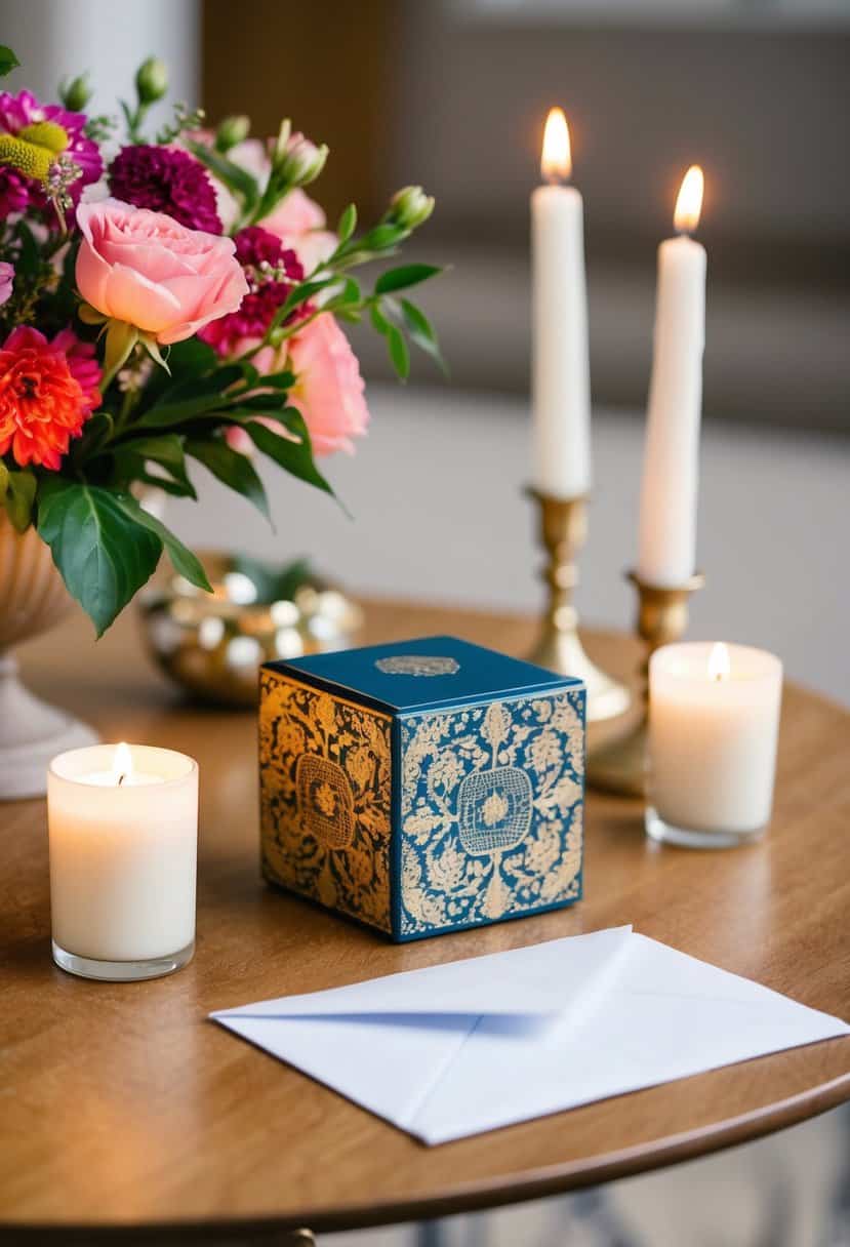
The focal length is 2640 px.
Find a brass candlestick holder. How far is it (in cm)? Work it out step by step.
Location: (564, 611)
Endpoints: (549, 494), (591, 721)
Size in pixels = √((591 − 549)² + (721 − 494)²) = 231 px
True size ≈ 10.6 cm
Distance = focal length × true size ÷ size in pixels = 2640 × 10.6 ÷ 231 = 121.1 cm
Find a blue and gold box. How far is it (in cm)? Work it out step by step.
Location: (421, 783)
Endpoints: (259, 756), (581, 811)
Size in pixels = √((581 − 259)² + (811 − 756)²) = 327 px
True size ≈ 11.8 cm
Distance = focal length × true size ÷ size in pixels = 2640 × 11.8 ÷ 327 = 95.3 cm
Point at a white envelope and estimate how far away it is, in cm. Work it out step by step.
Location: (525, 1032)
Endpoints: (220, 1021), (849, 1027)
Size in pixels = √((849 − 220)² + (1027 − 1021)²) = 629 px
True size ≈ 20.6 cm
Distance = focal length × true size ÷ size in pixels = 2640 × 20.6 ÷ 629 = 86.5 cm
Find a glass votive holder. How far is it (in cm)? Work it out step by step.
Location: (122, 859)
Endpoints: (122, 745), (122, 979)
Size in pixels = 979 − 745 = 234 px
True size ≈ 8.0 cm
Distance = focal length × true size ÷ size in pixels = 2640 × 8.0 ÷ 234 = 90.3 cm
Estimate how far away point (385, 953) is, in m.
0.93
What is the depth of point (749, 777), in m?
1.04
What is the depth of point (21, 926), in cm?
95.1
